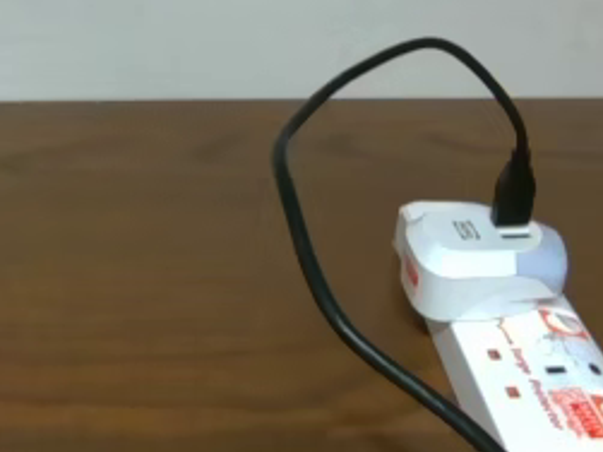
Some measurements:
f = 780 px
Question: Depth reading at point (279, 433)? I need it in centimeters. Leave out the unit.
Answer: 32.2

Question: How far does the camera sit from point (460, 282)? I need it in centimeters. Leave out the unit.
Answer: 34.4

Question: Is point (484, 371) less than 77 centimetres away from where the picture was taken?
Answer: Yes

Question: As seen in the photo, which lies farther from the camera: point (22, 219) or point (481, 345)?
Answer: point (22, 219)

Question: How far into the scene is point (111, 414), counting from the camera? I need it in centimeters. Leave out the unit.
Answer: 32.5

